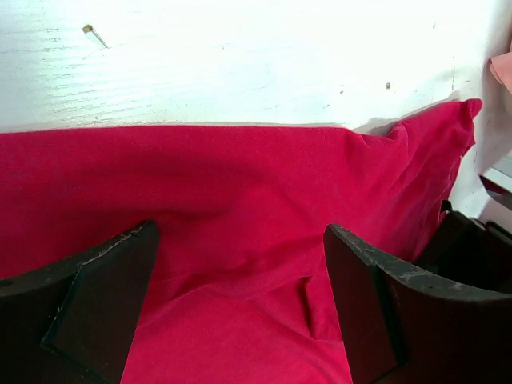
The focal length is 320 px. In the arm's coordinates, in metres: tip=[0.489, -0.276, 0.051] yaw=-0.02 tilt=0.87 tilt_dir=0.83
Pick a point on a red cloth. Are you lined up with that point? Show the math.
Red cloth: at (242, 199)
Going straight down, the gripper lands at: (209, 215)
Offset right in the image ≈ 0.021 m
Offset up in the image ≈ 0.005 m
Image right, in the arm's axes = (cos(yaw), sin(yaw)) = (cos(-0.02), sin(-0.02)) = (1.000, -0.020)
Image up, in the arm's axes = (-sin(yaw), cos(yaw)) = (0.020, 1.000)
Move = offset right × image right + offset up × image up = 0.021 × (1.000, -0.020) + 0.005 × (0.020, 1.000) = (0.021, 0.005) m
Target = tip + move = (0.489, -0.276) + (0.021, 0.005) = (0.510, -0.271) m
Distance to move = √(0.021² + 0.005²) = 0.022 m
Lined up (within 0.02 m)? 0.022 ≥ 0.02, so no
